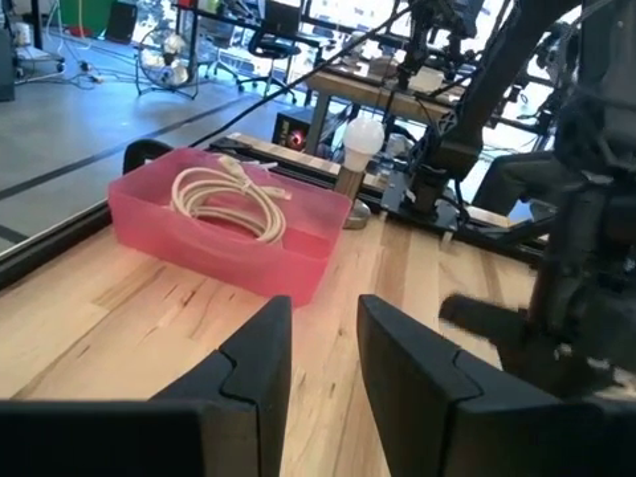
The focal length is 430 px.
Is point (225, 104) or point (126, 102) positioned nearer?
point (126, 102)

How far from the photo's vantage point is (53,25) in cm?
422.4

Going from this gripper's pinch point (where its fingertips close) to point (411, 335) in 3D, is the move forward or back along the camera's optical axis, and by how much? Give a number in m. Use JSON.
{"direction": "back", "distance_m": 0.028}

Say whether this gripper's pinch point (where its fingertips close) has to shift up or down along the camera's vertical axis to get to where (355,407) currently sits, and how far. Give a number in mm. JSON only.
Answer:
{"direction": "down", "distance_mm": 124}

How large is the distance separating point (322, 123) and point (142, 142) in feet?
4.707

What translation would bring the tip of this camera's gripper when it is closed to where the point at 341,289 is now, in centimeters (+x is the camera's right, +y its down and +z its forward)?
(2.4, 4.0, 40.3)

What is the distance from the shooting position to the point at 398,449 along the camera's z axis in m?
0.080

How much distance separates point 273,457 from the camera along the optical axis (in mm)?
74

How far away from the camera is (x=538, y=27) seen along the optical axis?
1.663 ft

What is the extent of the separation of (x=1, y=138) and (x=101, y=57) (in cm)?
230.7

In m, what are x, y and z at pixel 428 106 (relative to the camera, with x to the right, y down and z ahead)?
(0.449, -0.541, 1.800)

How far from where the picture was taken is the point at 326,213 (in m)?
0.606

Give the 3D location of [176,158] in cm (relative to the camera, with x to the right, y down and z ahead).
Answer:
(-19.5, -11.0, 58.0)

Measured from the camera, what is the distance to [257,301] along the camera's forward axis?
0.456 meters

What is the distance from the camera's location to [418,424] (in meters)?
0.071

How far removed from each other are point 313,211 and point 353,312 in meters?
0.181

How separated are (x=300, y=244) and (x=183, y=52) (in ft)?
13.384

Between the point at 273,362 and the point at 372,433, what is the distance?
0.315 m

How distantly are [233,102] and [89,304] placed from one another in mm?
4259

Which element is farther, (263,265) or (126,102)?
(126,102)

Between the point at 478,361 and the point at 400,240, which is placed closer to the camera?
the point at 478,361

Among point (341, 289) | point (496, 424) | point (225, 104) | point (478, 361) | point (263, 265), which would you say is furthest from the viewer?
point (225, 104)

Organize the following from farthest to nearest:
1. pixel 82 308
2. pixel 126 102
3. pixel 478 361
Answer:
pixel 126 102
pixel 82 308
pixel 478 361

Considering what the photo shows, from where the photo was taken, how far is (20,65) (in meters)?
3.460

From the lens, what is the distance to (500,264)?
678 millimetres

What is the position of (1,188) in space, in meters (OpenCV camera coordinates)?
(-1.600, -0.252, 2.047)

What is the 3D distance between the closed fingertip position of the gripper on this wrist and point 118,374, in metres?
0.289
